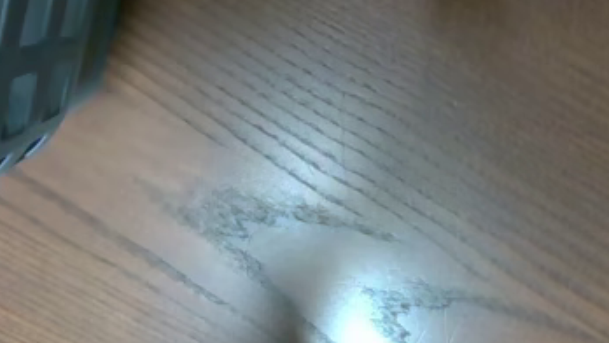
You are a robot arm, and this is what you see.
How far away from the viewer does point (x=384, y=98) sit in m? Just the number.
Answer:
0.240
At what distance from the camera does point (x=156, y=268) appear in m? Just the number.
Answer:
0.292
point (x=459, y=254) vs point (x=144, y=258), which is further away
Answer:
point (x=144, y=258)
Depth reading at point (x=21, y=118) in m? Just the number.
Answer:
0.200
